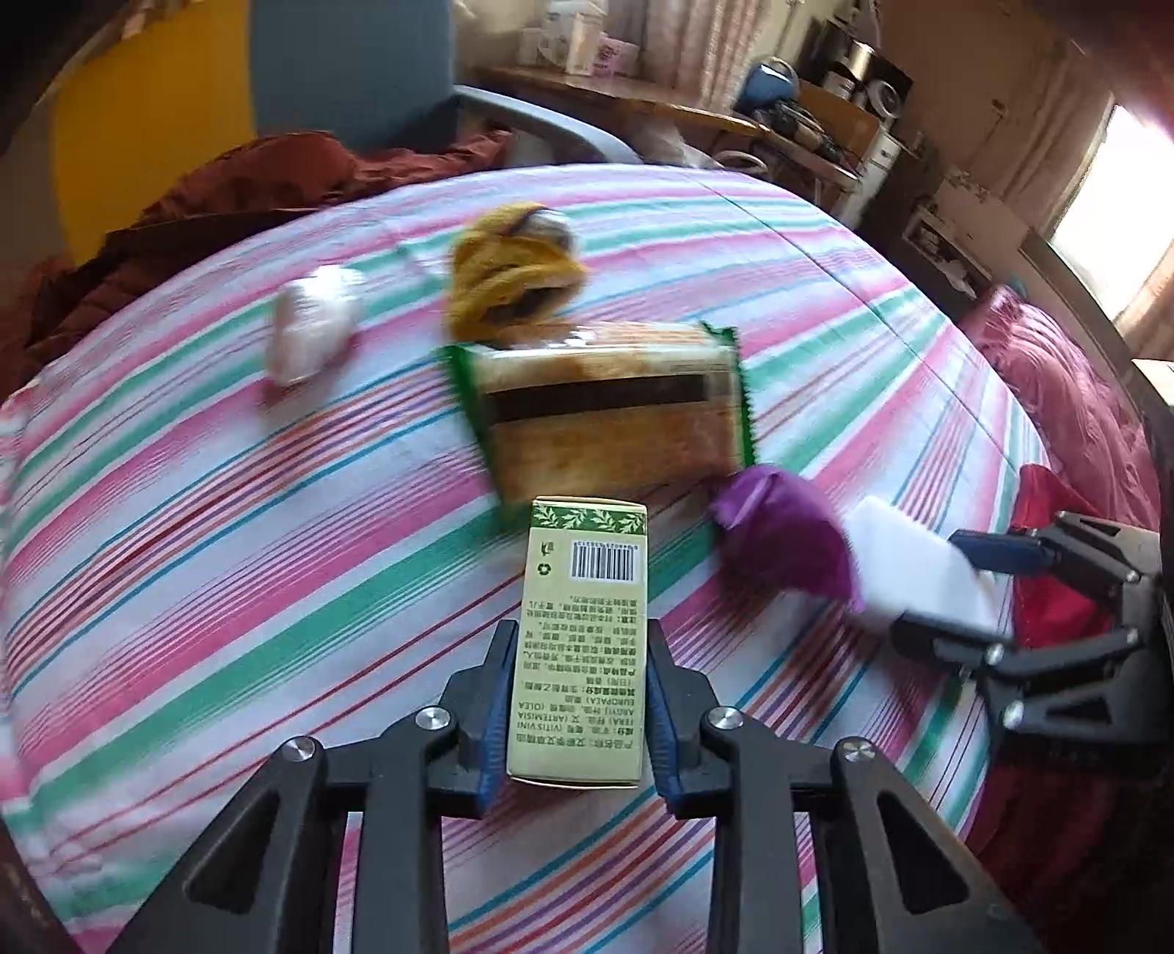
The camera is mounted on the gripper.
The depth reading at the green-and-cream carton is 0.10 metres.
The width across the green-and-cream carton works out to 0.03 metres.
